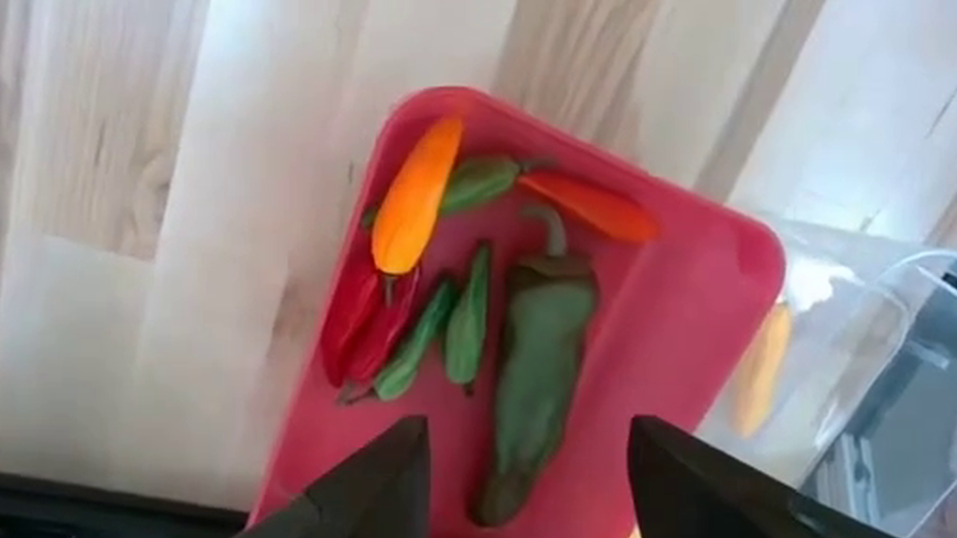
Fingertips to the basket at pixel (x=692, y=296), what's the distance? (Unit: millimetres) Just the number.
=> 124
